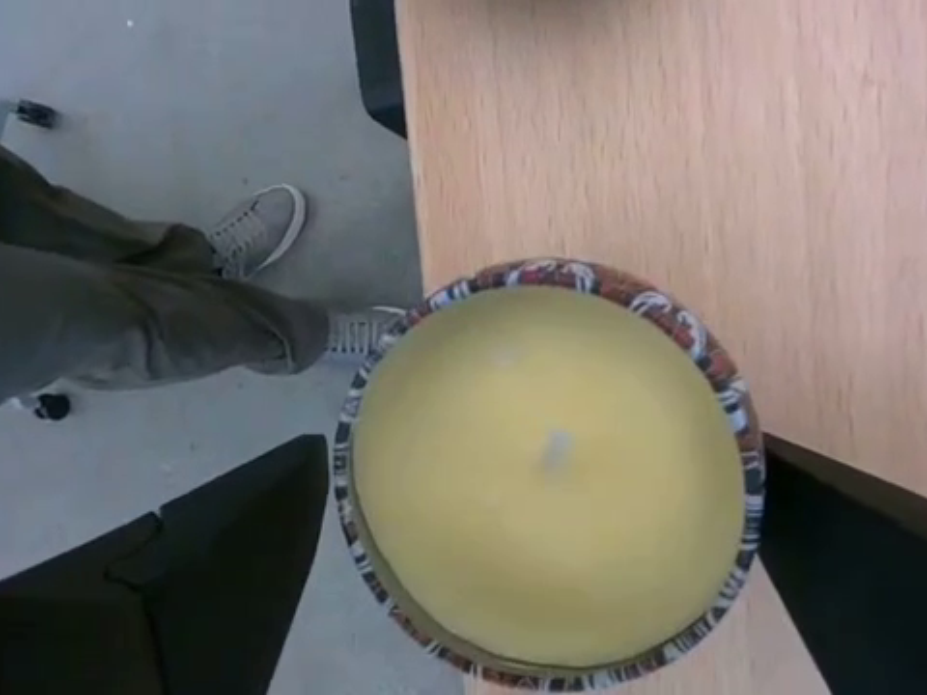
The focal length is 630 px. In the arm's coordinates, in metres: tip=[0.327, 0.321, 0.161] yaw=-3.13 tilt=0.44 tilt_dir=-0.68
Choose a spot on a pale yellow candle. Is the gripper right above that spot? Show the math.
Pale yellow candle: pixel (547, 464)
Going straight down, the gripper lands at: (530, 457)
Error right in the image ≈ 0.008 m
Error up in the image ≈ 0.006 m
Image right, in the arm's axes = (cos(yaw), sin(yaw)) = (cos(-3.13), sin(-3.13)) = (-1.000, -0.012)
Image up, in the arm's axes = (-sin(yaw), cos(yaw)) = (0.012, -1.000)
Move = error right * image right + error up * image up = 0.008 * (-1.000, -0.012) + 0.006 * (0.012, -1.000) = (-0.008, -0.006) m
Target = tip + move = (0.327, 0.321) + (-0.008, -0.006) = (0.319, 0.315) m
Distance to move = sqrt((-0.008)^2 + (-0.006)^2) = 0.010 m
Lined up (within 0.02 m)? 0.010 < 0.02, so yes
